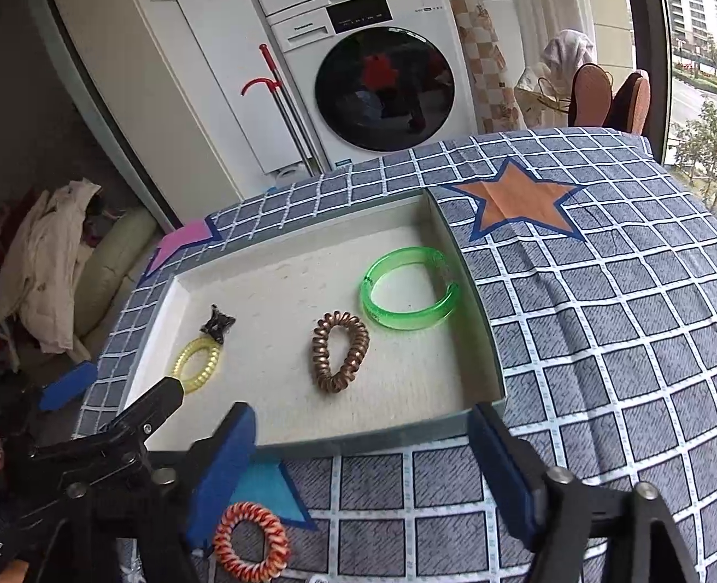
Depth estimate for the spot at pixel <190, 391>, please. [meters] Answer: The depth of the spot at pixel <190, 391> is 0.250 meters.
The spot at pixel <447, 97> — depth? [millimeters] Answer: The range from the camera to the spot at pixel <447, 97> is 1044 millimeters.
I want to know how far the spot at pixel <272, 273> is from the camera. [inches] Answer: The spot at pixel <272, 273> lies at roughly 12.8 inches from the camera.
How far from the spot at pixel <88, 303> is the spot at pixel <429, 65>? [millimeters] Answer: Measured point to point, the spot at pixel <429, 65> and the spot at pixel <88, 303> are 1370 millimeters apart.
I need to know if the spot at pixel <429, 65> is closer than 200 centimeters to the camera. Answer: Yes
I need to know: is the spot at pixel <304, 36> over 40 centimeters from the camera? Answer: Yes
